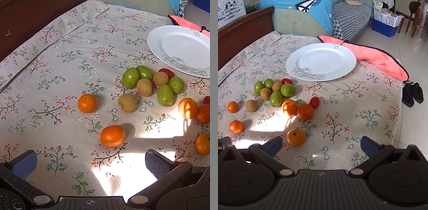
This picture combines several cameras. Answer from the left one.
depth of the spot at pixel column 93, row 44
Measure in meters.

About 0.364 m from the camera.

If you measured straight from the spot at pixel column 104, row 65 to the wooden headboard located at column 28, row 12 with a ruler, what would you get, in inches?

It's about 8.9 in.

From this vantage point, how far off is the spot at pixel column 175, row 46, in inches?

Roughly 13.9 in.

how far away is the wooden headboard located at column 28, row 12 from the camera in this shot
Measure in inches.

About 12.6 in.

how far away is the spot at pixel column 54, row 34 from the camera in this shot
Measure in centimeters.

I'd estimate 38.0 cm.

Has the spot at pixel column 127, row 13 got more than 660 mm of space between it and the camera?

no

